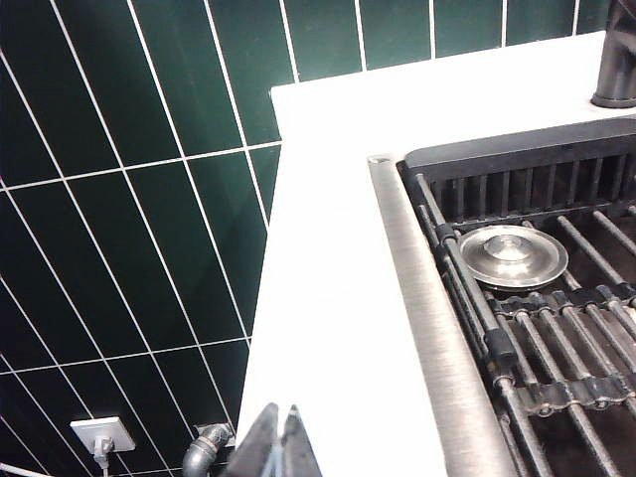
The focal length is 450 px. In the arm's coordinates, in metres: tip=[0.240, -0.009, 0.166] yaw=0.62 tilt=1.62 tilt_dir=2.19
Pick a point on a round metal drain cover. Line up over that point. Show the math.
Round metal drain cover: at (512, 254)
Spot straight below the gripper: below the image
Offset right in the image ~ 0.132 m
Offset up in the image ~ 0.246 m
Image right, in the arm's axes = (cos(yaw), sin(yaw)) = (cos(0.62), sin(0.62)) = (0.814, 0.581)
Image up, in the arm's axes = (-sin(yaw), cos(yaw)) = (-0.581, 0.814)
Move = offset right * image right + offset up * image up = 0.132 * (0.814, 0.581) + 0.246 * (-0.581, 0.814) = (-0.035, 0.277) m
Target = tip + move = (0.240, -0.009) + (-0.035, 0.277) = (0.205, 0.268) m
Length of the move = sqrt((-0.035)**2 + 0.277**2) = 0.279 m
Lined up before moving (within 0.02 m)? 0.279 >= 0.02, so no
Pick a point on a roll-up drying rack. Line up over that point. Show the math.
Roll-up drying rack: at (567, 348)
Spot straight below the gripper: below the image
Offset right in the image ~ 0.136 m
Offset up in the image ~ 0.162 m
Image right, in the arm's axes = (cos(yaw), sin(yaw)) = (cos(0.62), sin(0.62)) = (0.814, 0.581)
Image up, in the arm's axes = (-sin(yaw), cos(yaw)) = (-0.581, 0.814)
Move = offset right * image right + offset up * image up = 0.136 * (0.814, 0.581) + 0.162 * (-0.581, 0.814) = (0.017, 0.211) m
Target = tip + move = (0.240, -0.009) + (0.017, 0.211) = (0.257, 0.202) m
Length of the move = sqrt(0.017**2 + 0.211**2) = 0.212 m
Lined up before moving (within 0.02 m)? 0.212 >= 0.02, so no
